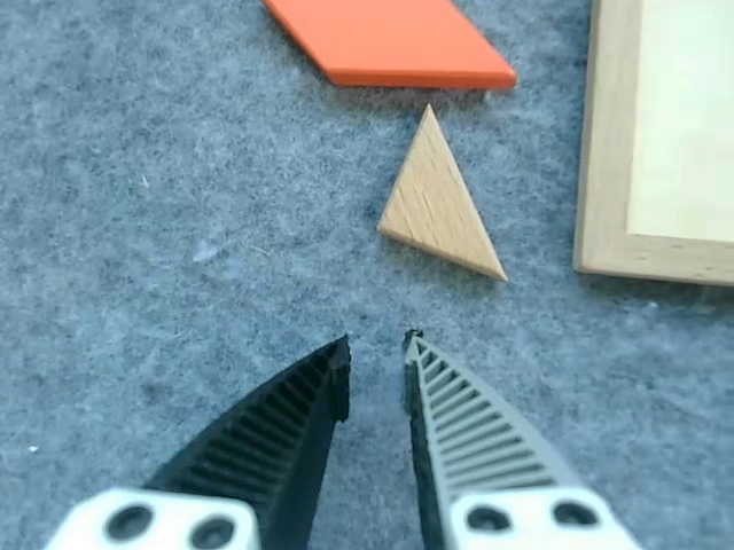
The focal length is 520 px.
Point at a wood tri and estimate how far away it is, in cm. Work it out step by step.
Pixel: (439, 202)
Opposite edges: (379, 231), (469, 192)
Size in the image = √((469 − 379)² + (231 − 192)²) = 98 px
True size ≈ 2.4 cm
Depth = focal length × true size ÷ size in the image = 520 × 2.4 ÷ 98 = 12.7 cm
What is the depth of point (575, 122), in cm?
13.4
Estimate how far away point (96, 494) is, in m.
0.144
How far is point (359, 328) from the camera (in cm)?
13.8
